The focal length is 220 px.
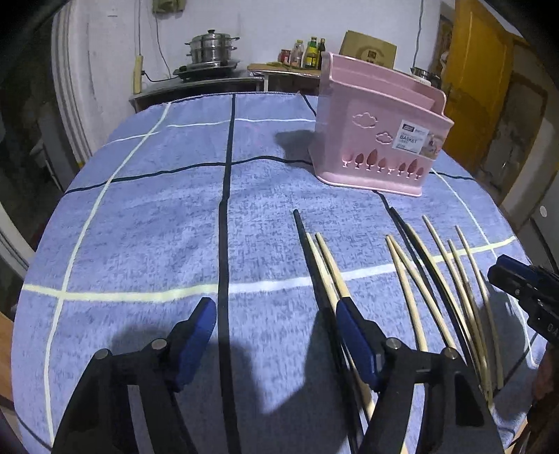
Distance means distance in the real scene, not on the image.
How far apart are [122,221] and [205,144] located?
0.509 feet

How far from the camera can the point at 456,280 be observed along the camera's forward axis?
0.146 meters

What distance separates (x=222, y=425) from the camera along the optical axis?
0.083 metres

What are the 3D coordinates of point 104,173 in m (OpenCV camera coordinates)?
(-0.247, -0.102, 0.221)

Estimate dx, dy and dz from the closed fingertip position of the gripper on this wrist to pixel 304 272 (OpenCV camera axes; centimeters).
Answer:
(1.9, -1.5, 1.8)

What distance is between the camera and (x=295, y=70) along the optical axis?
0.818m

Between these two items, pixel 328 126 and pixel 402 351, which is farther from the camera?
pixel 328 126

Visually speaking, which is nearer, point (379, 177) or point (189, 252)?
point (189, 252)

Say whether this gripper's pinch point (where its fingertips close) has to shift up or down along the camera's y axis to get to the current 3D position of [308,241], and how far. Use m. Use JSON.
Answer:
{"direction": "up", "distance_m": 0.037}

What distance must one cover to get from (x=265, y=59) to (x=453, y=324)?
1.617m

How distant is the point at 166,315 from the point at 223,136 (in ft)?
0.841

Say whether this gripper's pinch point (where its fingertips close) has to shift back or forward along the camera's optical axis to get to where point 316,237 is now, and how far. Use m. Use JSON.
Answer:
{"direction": "forward", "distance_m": 0.039}

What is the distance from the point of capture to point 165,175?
210 millimetres

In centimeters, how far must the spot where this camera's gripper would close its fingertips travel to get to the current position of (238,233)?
6.3

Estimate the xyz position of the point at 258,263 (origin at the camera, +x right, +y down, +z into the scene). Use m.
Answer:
(-0.013, 0.014, 0.150)

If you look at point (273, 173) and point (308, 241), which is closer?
point (308, 241)

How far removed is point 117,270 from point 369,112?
0.255m

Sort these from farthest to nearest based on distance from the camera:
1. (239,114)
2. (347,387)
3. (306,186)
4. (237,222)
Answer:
(239,114), (306,186), (237,222), (347,387)

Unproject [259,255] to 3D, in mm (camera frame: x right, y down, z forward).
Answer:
(-12, 8, 154)

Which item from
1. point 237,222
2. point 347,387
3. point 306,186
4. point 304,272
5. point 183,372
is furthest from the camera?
point 306,186

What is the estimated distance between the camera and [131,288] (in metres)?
0.129

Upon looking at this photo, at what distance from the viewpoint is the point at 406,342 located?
118 mm

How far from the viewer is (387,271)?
0.502 ft

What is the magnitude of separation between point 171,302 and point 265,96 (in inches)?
18.58

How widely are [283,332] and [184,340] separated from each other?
64 millimetres

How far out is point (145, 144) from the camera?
267mm

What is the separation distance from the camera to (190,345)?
7.6 centimetres
